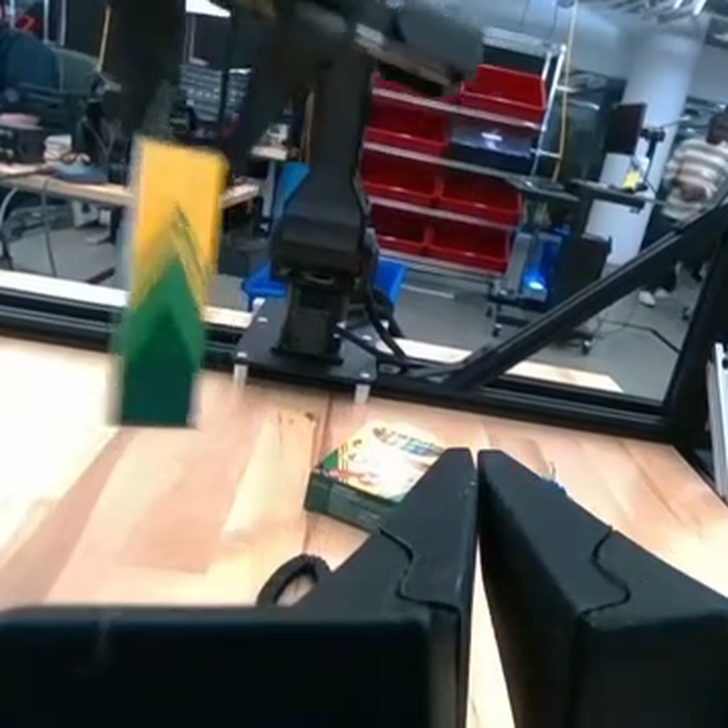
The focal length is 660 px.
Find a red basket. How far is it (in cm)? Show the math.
Pixel: (478, 195)
Opposite edges: (443, 187), (520, 206)
Size in pixels = √((520 − 443)² + (206 − 187)²) = 79 px
Real size ≈ 44.3 cm
Distance = focal length × real size / size in pixels = 660 × 44.3 / 79 = 370.1 cm
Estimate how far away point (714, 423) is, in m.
0.574
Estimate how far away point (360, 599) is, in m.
0.061
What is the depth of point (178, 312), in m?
0.223
